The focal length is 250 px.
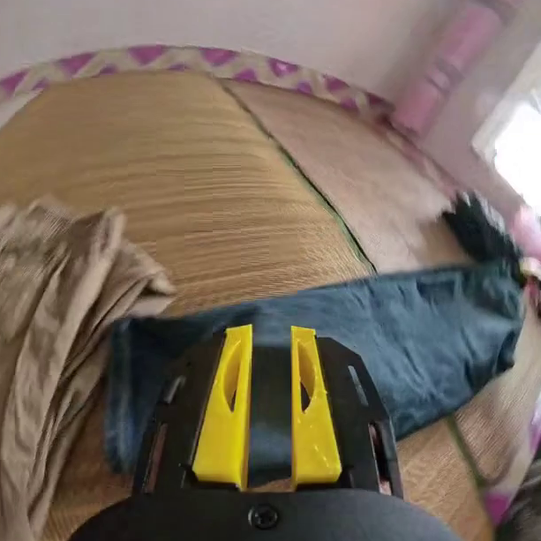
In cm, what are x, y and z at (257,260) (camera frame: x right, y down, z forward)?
(-2.3, -1.7, 43.2)

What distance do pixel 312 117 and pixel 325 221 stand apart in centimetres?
100.7

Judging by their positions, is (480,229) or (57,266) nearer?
(57,266)

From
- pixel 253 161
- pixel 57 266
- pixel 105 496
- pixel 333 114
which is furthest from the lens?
pixel 333 114

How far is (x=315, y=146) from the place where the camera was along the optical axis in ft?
3.056

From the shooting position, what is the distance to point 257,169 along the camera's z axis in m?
0.646

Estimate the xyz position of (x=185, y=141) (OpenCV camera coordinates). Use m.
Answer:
(-0.237, -0.379, 0.660)

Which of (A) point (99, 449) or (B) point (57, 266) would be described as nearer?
(A) point (99, 449)

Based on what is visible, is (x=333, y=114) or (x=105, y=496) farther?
(x=333, y=114)

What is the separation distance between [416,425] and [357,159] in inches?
40.17

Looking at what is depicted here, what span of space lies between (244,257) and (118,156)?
0.456m

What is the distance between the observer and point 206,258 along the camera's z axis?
0.406 m

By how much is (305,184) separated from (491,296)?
26.02 inches

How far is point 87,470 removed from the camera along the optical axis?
17.2 centimetres

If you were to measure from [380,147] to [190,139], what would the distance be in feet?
3.805

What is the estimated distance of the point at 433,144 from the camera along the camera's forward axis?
187.0 cm

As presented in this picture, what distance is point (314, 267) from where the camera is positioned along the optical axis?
46.2 centimetres

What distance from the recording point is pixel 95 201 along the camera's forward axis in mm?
430

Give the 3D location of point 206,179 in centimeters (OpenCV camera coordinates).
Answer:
(-14.5, -21.2, 55.4)

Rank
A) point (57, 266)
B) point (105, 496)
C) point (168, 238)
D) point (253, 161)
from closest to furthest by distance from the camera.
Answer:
point (105, 496) → point (57, 266) → point (168, 238) → point (253, 161)

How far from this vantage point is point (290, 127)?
1000 mm

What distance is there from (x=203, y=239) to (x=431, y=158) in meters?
2.371

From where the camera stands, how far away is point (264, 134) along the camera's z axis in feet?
2.759
